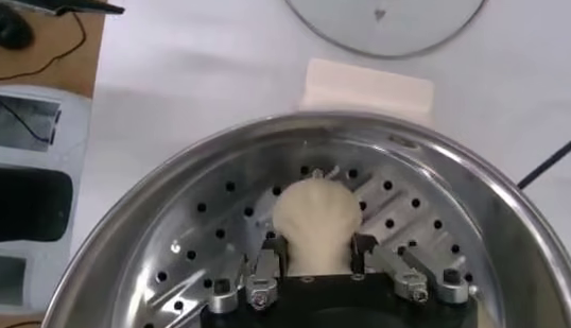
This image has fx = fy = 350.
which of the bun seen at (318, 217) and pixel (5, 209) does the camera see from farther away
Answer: pixel (5, 209)
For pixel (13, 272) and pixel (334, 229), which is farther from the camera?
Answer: pixel (13, 272)
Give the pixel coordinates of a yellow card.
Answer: yellow card not visible
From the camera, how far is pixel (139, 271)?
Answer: 233 millimetres
